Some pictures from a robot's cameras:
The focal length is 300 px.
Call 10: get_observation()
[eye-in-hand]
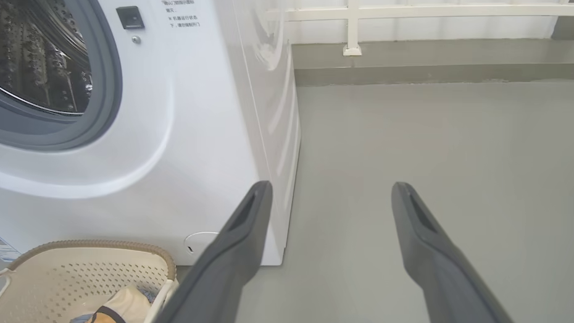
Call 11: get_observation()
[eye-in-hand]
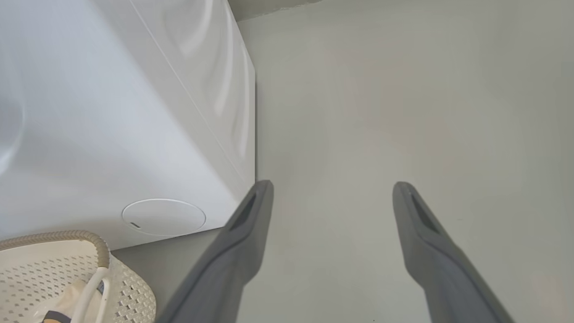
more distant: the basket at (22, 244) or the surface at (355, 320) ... the basket at (22, 244)
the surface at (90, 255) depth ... 17.0 inches
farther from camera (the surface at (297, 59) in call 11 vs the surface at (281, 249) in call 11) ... the surface at (297, 59) in call 11
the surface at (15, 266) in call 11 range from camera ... 18.0 inches
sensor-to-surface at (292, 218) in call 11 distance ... 19.5 inches
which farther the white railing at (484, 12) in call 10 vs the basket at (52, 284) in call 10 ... the white railing
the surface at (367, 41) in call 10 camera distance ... 50.2 inches
